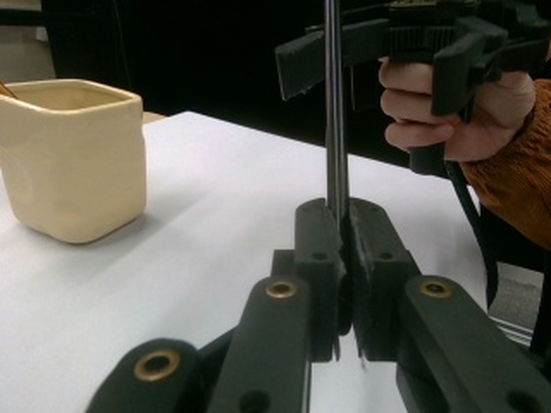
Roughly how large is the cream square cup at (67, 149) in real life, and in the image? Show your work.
Physical size ~ 13.8 cm
Edges: (61, 80), (76, 243)
Size in pixels = sqrt((76 - 61)**2 + (243 - 80)**2) = 164 px
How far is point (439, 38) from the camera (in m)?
0.208
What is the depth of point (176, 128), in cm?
57.3
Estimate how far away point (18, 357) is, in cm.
20.5
